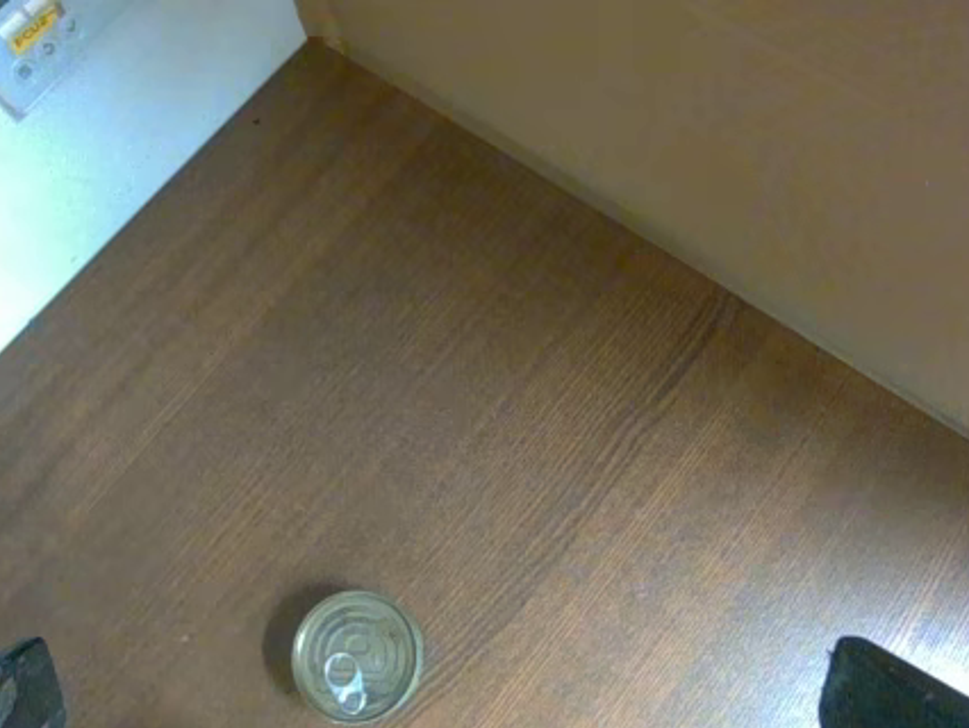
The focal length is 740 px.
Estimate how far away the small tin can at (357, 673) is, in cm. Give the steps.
Physical size ≈ 7.4 cm
Endpoints: (357, 590), (357, 722)
Size in pixels = 722 − 590 = 132 px
Depth = focal length × physical size / size in pixels = 740 × 7.4 / 132 = 41.5 cm
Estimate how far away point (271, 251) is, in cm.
56.1
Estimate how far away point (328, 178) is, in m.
0.577
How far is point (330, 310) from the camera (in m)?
0.542
